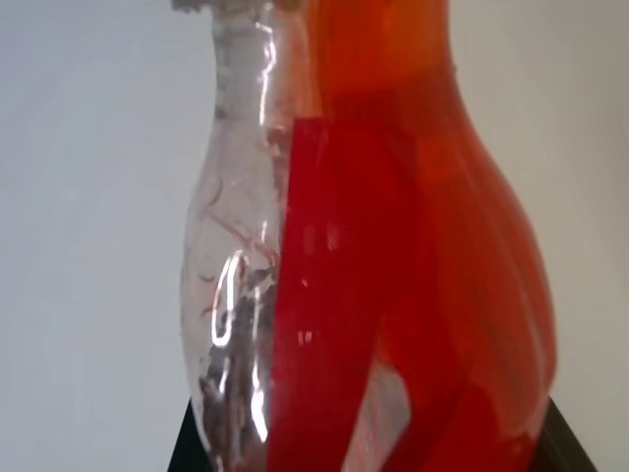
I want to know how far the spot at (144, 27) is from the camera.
Estimated at 32.4cm.

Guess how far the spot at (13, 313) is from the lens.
It's about 32.5cm away.

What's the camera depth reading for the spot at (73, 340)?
It's roughly 32.7cm from the lens.

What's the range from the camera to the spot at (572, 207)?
About 27.6cm.

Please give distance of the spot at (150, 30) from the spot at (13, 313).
They're about 26.6cm apart.

